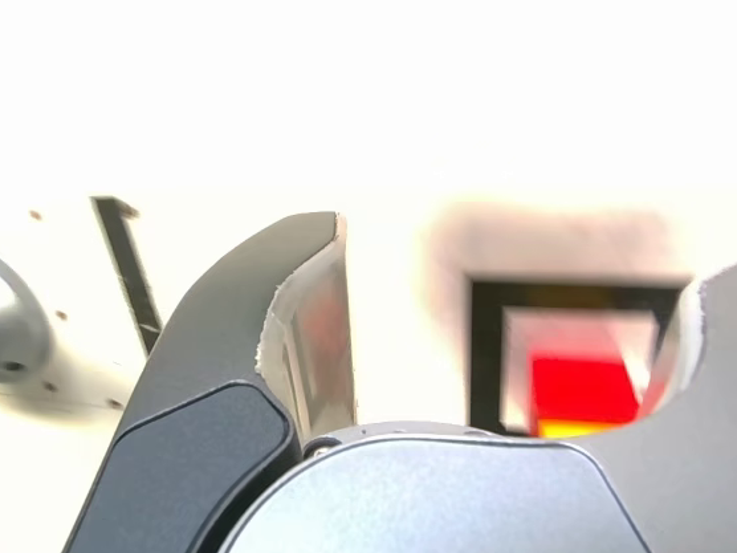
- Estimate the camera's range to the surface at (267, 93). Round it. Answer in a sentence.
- The camera is 8 in from the surface at (267, 93).
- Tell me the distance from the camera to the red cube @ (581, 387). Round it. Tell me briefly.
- Roughly 9 in from the viewpoint.
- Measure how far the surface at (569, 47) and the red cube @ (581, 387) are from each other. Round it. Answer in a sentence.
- I'd say 5 in.
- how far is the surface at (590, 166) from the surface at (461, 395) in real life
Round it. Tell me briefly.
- 5 in or so.
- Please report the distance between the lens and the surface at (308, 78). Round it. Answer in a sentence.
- That's 8 in.
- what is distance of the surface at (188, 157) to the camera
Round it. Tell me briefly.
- Around 9 in.
